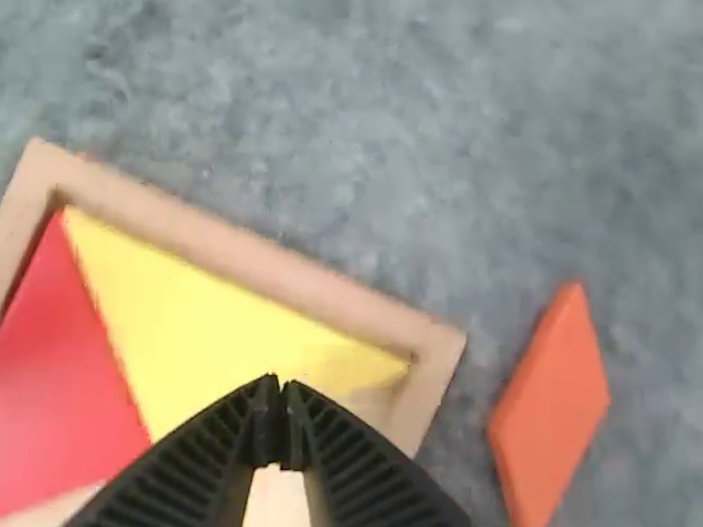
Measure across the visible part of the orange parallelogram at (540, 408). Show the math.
True size ≈ 2.6 cm
Endpoints: (503, 389), (592, 434)
Size in the image = √((592 − 503)² + (434 − 389)²) = 100 px
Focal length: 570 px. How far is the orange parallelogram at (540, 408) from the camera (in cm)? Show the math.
Distance = focal length × true size / size in the image = 570 × 2.6 / 100 = 14.8 cm
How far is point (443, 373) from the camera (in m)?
0.156
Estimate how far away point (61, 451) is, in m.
0.152
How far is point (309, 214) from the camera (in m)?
0.159
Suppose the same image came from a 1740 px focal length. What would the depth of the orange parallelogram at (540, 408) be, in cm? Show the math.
Distance = focal length × true size / size in the image = 1740 × 2.6 / 100 = 45.2 cm
